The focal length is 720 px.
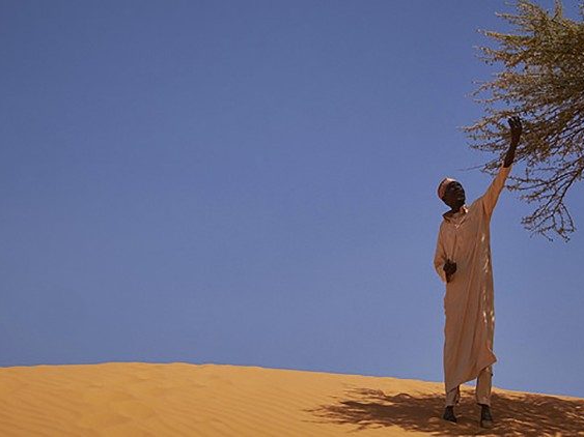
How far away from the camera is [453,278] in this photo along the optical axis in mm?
7982

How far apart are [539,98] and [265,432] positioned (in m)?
6.37

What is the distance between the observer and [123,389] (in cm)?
839

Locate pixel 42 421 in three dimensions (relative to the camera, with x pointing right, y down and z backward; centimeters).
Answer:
(-242, 197, -709)

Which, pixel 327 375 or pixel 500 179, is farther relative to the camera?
pixel 327 375

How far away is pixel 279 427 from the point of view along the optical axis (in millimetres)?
7186

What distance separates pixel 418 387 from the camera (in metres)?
10.7

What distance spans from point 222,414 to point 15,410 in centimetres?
211

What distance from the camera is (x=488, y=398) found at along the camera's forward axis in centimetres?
755

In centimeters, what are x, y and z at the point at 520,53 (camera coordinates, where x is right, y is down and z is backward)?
(310, -225, -970)

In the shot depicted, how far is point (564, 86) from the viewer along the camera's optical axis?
32.2 ft

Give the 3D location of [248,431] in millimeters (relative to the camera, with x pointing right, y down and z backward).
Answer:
(-418, 2054, -6979)

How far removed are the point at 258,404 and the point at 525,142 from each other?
213 inches

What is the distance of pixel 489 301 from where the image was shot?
7769mm

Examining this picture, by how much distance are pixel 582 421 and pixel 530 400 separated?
4.36ft

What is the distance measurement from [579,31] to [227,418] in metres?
6.49

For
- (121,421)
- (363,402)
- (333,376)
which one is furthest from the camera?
(333,376)

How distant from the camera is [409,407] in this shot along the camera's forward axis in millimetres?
8700

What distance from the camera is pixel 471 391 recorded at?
33.7 ft

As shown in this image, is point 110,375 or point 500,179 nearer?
point 500,179

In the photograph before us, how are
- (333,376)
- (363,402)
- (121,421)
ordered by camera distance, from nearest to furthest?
(121,421), (363,402), (333,376)

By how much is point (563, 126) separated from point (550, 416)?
4.14m

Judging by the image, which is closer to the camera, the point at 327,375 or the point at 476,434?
the point at 476,434
